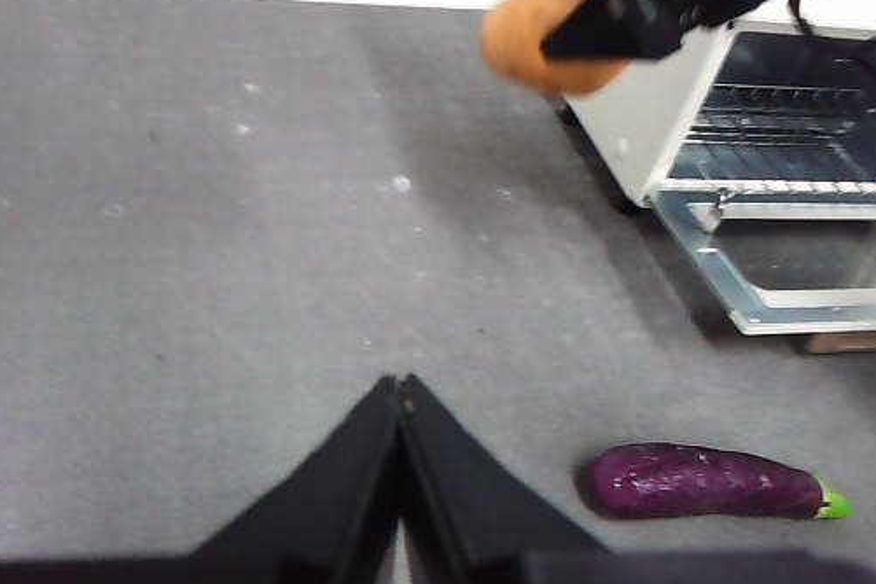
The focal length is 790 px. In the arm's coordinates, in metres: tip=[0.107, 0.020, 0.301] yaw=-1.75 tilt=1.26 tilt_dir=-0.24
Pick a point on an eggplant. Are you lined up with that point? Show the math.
Eggplant: pixel (700, 481)
Spot straight below the gripper: below the image
Offset right in the image ≈ 0.223 m
Offset up in the image ≈ 0.191 m
Image right, in the arm's axes = (cos(yaw), sin(yaw)) = (cos(-1.75), sin(-1.75)) = (-0.178, -0.984)
Image up, in the arm's axes = (-sin(yaw), cos(yaw)) = (0.984, -0.178)
Move = offset right × image right + offset up × image up = 0.223 × (-0.178, -0.984) + 0.191 × (0.984, -0.178) = (0.148, -0.253) m
New position = tip + move = (0.107, 0.020) + (0.148, -0.253) = (0.255, -0.233) m
Length of the move = √(0.148² + (-0.253)²) = 0.293 m
Lined up (within 0.02 m)? 0.293 ≥ 0.02, so no
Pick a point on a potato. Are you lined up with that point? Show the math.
Potato: pixel (542, 34)
Spot straight below the gripper: below the image
Offset right in the image ≈ 0.106 m
Offset up in the image ≈ 0.378 m
Image right, in the arm's axes = (cos(yaw), sin(yaw)) = (cos(-1.75), sin(-1.75)) = (-0.178, -0.984)
Image up, in the arm's axes = (-sin(yaw), cos(yaw)) = (0.984, -0.178)
Move = offset right × image right + offset up × image up = 0.106 × (-0.178, -0.984) + 0.378 × (0.984, -0.178) = (0.353, -0.172) m
New position = tip + move = (0.107, 0.020) + (0.353, -0.172) = (0.460, -0.152) m
Length of the move = √(0.353² + (-0.172)²) = 0.393 m
Lined up (within 0.02 m)? 0.393 ≥ 0.02, so no
